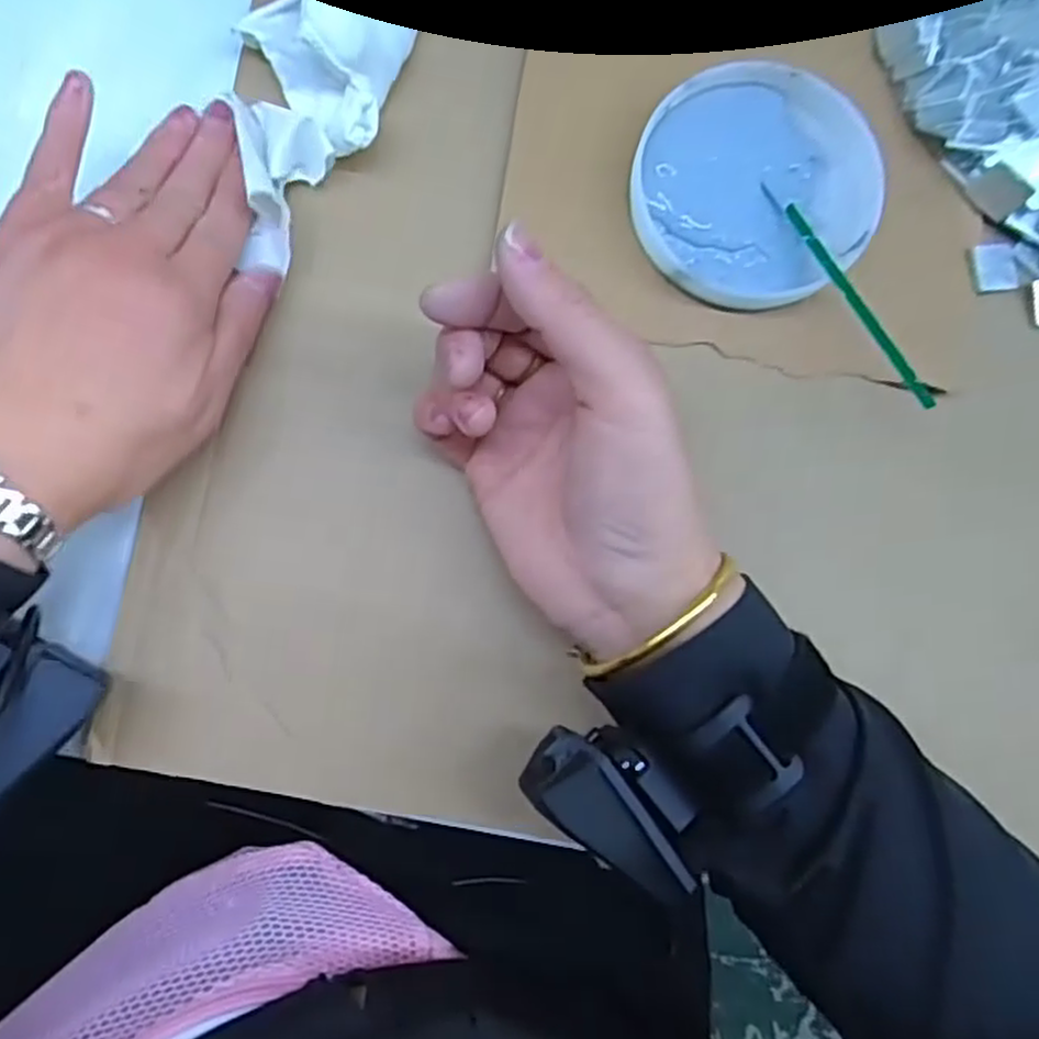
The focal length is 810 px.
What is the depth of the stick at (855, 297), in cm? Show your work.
Endpoints: (784, 208), (932, 407)
Physical span ≈ 9.9 cm
Span in pixels = sqrt((932 - 784)^2 + (407 - 208)^2) = 248 px
Distance from the camera = focal length * physical span / span in pixels = 810 * 9.9 / 248 = 32.3 cm
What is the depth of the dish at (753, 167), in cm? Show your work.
Endpoints: (629, 184), (885, 184)
Physical span ≈ 10.7 cm
Span in pixels = 885 - 629 = 256 px
Distance from the camera = focal length * physical span / span in pixels = 810 * 10.7 / 256 = 33.9 cm
